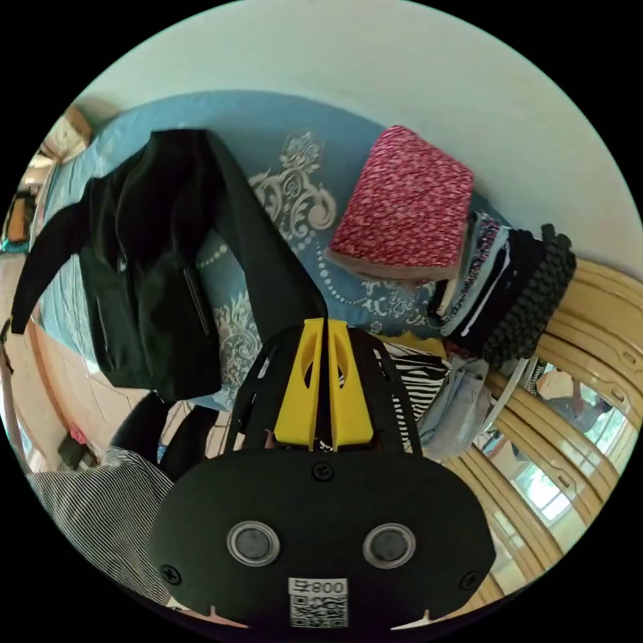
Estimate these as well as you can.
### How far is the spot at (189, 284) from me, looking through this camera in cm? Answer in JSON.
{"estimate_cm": 36.7}

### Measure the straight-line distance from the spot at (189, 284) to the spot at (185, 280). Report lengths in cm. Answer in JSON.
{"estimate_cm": 1.3}

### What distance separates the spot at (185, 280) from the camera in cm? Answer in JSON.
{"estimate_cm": 36.0}

